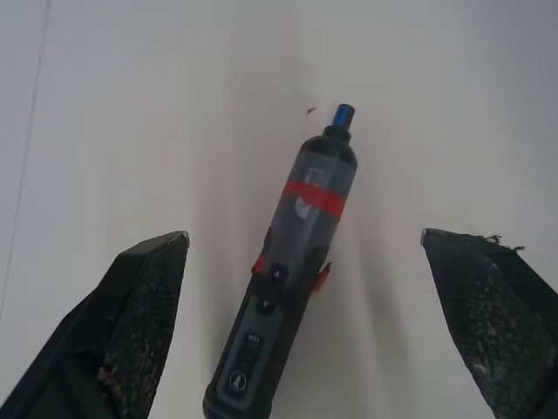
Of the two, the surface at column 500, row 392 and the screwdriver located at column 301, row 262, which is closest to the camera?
the surface at column 500, row 392
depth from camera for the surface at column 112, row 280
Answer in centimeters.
about 6.8 centimeters
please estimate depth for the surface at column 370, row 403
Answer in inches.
about 5.9 inches
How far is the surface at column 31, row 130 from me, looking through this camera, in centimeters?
about 26.3 centimeters
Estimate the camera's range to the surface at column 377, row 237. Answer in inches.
about 6.7 inches
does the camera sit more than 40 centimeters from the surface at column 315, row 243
no
